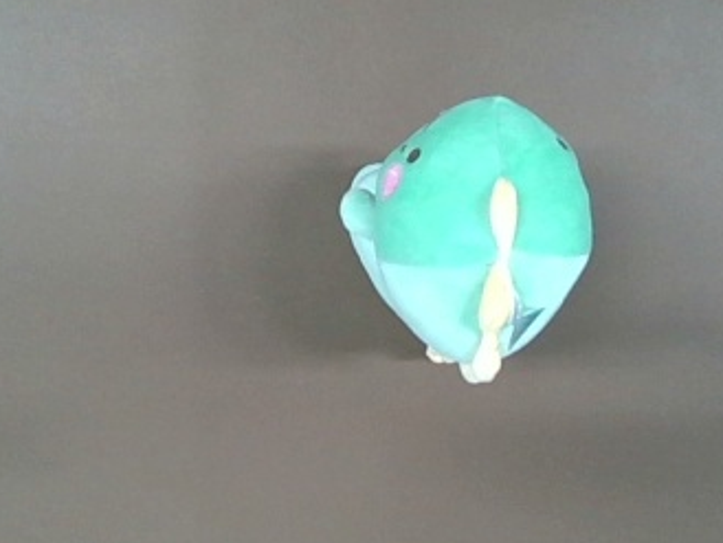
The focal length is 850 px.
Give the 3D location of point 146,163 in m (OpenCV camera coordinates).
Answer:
(-0.138, -0.069, 0.540)

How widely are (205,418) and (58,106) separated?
8.82 inches

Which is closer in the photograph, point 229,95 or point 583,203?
point 583,203

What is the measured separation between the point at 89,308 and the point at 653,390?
1.237 ft

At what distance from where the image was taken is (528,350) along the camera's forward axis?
56.4cm

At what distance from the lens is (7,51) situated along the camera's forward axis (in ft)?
1.73

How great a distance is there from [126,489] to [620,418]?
33.6 cm

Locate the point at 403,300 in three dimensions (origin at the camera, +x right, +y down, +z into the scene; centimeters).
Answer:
(2.0, 1.4, 41.0)

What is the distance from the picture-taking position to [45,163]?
538mm

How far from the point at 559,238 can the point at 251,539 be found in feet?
1.06

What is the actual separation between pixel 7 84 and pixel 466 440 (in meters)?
0.38

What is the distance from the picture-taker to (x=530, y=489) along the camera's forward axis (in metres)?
0.58

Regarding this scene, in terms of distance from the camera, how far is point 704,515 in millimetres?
582

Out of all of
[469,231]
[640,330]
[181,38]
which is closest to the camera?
[469,231]

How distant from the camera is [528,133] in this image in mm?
387

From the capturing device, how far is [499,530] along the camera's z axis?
58.0 cm

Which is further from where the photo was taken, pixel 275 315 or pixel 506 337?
pixel 275 315

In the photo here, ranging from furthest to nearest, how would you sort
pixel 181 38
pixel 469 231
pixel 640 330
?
1. pixel 640 330
2. pixel 181 38
3. pixel 469 231

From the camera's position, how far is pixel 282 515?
22.62 inches

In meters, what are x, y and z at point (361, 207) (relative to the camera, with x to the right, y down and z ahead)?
(-0.001, -0.034, 0.458)

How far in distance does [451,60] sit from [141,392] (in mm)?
295

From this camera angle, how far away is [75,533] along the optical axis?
1.876ft
